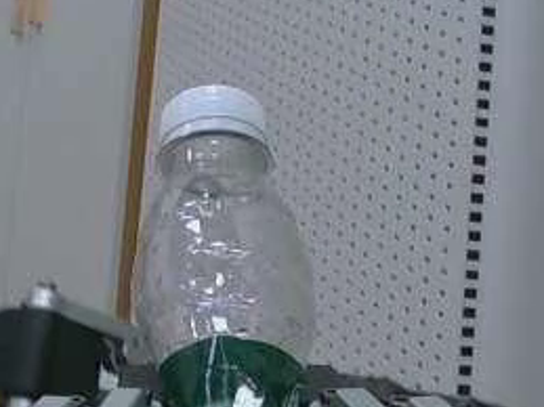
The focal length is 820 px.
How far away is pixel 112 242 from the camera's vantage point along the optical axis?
1.06 meters

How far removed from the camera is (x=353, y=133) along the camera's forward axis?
28.56 inches

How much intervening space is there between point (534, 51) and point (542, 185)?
9.8cm

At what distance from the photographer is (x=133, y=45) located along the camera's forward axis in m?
1.07

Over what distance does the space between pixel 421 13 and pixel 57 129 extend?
0.72 m

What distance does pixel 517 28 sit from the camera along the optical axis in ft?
2.03

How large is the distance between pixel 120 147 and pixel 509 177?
0.59 meters

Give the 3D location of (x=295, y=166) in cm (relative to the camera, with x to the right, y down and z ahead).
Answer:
(2.0, -3.5, 78.6)

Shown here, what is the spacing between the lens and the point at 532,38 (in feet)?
2.03

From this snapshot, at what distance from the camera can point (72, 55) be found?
1.22 meters

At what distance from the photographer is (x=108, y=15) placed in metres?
1.13

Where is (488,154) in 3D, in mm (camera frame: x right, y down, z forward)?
(156, -36, 618)

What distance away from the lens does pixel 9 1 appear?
4.917ft

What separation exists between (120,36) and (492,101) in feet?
2.02

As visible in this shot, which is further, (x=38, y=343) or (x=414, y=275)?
(x=414, y=275)

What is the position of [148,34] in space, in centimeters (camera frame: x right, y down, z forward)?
(-16.3, -22.2, 106.3)

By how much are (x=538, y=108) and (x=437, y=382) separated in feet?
0.70

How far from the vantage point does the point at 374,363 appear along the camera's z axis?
0.68m

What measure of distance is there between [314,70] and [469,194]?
22.3 centimetres
